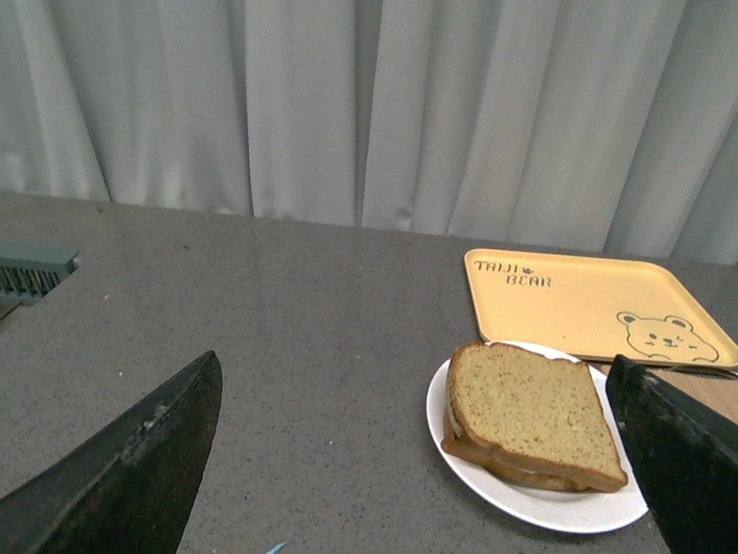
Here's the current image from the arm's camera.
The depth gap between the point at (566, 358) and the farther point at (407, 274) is 18.6 centimetres.
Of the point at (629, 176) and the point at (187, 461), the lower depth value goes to the point at (187, 461).
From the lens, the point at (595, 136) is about 64.9 centimetres away.
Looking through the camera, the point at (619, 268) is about 70.6 centimetres away.
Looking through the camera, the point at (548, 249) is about 74.4 centimetres away.
